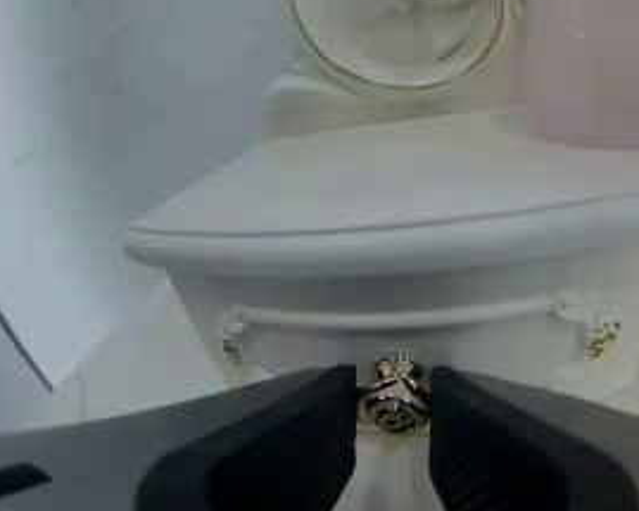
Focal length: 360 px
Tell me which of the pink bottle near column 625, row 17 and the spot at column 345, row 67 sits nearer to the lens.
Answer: The pink bottle near column 625, row 17
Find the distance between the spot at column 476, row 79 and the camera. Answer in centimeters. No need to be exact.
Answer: 16 centimeters
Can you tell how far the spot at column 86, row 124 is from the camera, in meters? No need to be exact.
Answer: 0.30 meters
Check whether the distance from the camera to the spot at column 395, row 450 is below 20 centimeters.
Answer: Yes
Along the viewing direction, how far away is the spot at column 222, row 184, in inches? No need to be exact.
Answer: 6 inches
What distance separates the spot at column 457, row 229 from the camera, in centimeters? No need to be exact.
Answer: 7 centimeters
